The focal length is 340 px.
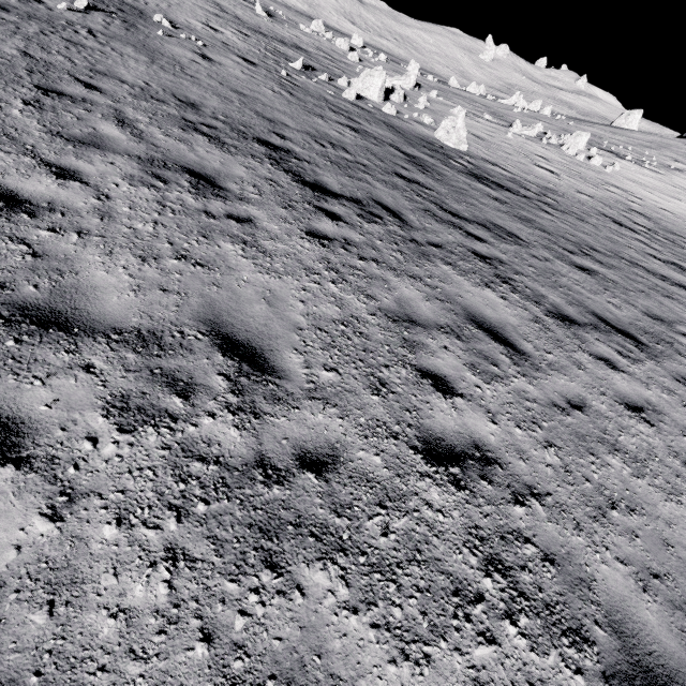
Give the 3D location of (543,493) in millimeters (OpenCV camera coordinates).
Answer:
(2114, 1584, 3607)

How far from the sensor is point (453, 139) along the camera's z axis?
16.7 m

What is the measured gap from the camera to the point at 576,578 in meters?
3.05

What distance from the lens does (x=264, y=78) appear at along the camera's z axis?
44.1ft

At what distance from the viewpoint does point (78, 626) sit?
6.12 ft

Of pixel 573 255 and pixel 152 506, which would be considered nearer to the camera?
pixel 152 506

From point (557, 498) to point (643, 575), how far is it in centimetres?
93

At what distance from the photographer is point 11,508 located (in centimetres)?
211

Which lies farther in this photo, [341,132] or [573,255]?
[341,132]

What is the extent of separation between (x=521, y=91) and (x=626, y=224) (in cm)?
8274

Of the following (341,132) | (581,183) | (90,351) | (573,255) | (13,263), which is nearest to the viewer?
(90,351)

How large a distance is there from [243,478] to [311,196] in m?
5.92

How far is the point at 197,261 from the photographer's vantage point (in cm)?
437

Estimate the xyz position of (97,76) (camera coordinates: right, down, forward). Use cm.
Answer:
(-552, -597, 769)

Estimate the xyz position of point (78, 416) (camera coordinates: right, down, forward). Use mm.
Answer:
(-2010, 559, 2609)

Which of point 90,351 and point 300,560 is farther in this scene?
point 90,351

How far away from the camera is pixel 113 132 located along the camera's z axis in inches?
239

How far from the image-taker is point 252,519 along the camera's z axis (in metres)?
2.52

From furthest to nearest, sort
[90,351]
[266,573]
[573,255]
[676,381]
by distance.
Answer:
[573,255], [676,381], [90,351], [266,573]

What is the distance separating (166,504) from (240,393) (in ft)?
3.55

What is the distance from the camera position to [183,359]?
3.28m

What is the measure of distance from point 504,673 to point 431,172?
12.8m

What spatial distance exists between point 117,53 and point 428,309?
11.3 meters
